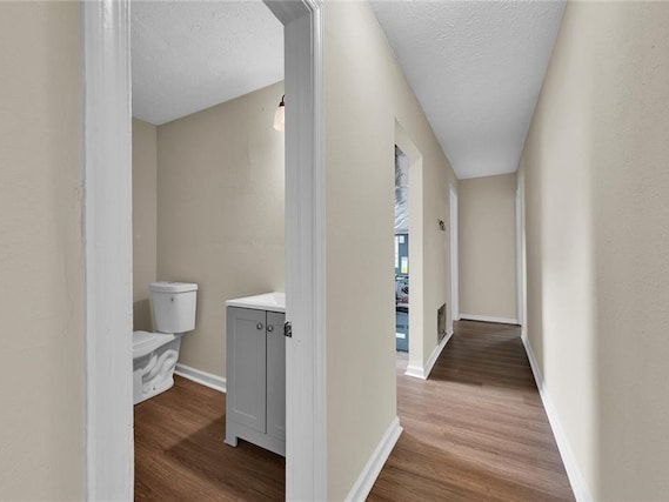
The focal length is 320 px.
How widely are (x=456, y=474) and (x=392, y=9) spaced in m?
2.41

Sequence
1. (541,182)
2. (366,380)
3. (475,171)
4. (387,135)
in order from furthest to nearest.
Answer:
(475,171), (541,182), (387,135), (366,380)

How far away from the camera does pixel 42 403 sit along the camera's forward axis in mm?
400

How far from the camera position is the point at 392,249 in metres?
2.05

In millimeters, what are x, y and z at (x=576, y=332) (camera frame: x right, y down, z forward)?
(1149, 386, 1590)

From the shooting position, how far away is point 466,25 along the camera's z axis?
1.81 m

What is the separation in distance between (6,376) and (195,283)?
249 cm

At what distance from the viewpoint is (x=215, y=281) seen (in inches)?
104

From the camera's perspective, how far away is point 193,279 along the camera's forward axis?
276 cm

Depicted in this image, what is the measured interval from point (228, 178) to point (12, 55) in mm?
2269

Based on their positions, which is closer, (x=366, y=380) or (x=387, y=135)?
(x=366, y=380)

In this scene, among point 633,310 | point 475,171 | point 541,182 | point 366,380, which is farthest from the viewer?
point 475,171

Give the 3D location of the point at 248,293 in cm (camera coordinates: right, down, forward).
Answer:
(-67, 33, 247)

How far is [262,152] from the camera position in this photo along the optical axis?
94.5 inches

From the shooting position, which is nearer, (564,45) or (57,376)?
(57,376)

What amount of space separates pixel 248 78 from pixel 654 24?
6.98ft

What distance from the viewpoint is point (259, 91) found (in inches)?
96.0

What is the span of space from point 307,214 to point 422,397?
2.08m

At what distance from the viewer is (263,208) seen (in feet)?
7.84

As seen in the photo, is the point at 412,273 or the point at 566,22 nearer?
the point at 566,22

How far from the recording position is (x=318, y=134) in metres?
1.15

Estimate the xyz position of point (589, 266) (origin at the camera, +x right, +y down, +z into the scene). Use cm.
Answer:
(105, 6, 138)

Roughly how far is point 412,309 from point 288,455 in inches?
80.6
